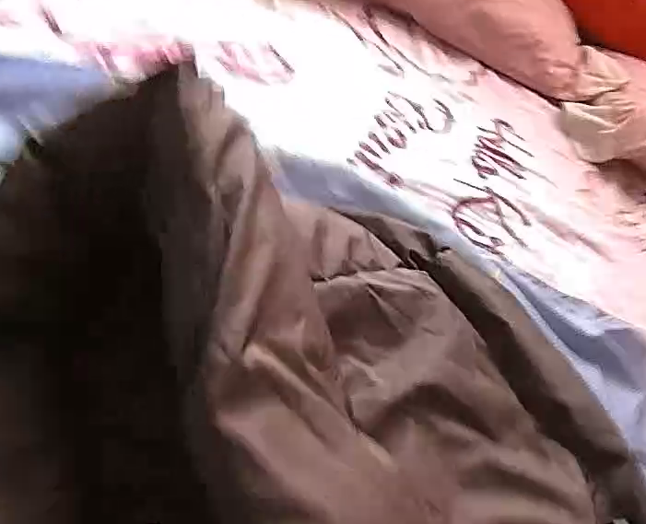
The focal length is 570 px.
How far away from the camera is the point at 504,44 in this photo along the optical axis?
692 millimetres

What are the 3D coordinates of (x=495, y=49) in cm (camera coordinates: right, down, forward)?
(21.5, -29.0, 69.5)

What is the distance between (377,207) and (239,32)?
0.264m

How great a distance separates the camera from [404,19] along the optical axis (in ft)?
2.321

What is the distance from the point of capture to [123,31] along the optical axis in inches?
18.18

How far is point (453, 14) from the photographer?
0.687 m

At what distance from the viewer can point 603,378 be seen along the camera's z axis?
0.341m

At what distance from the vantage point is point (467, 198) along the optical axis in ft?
1.426

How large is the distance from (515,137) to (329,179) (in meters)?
0.269

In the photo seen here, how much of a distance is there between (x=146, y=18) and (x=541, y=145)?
1.376 feet

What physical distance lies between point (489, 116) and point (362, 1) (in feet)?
0.875

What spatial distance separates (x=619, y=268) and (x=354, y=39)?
36.5cm

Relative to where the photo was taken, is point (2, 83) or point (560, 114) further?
point (560, 114)

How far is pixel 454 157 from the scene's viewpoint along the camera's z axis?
47.7cm

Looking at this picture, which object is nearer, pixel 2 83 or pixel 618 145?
pixel 2 83

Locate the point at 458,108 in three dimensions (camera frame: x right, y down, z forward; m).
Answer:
(0.133, -0.161, 0.558)

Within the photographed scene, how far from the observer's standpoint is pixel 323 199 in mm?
367

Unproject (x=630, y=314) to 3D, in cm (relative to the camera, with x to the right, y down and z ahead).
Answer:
(24.6, 3.4, 41.0)

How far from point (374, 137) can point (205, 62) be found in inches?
6.20

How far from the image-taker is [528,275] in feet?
1.282
